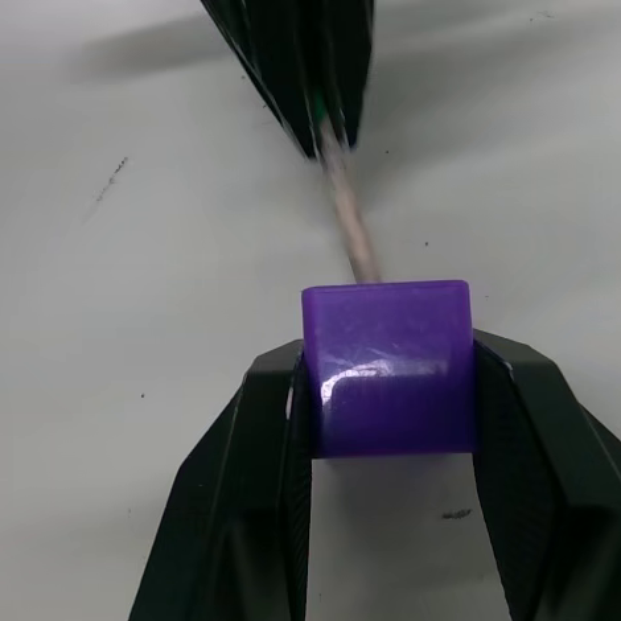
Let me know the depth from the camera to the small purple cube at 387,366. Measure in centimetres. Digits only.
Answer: 8
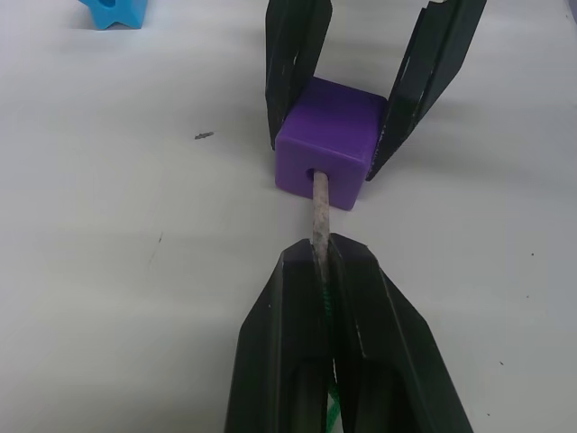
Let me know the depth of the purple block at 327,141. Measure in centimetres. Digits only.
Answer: 11
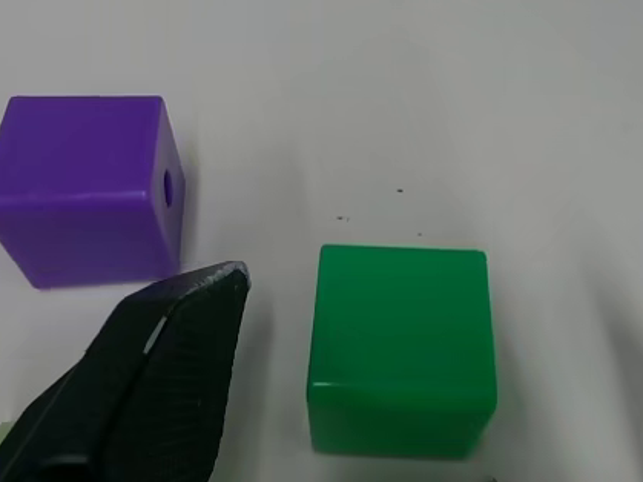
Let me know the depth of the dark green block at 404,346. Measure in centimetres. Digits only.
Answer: 10
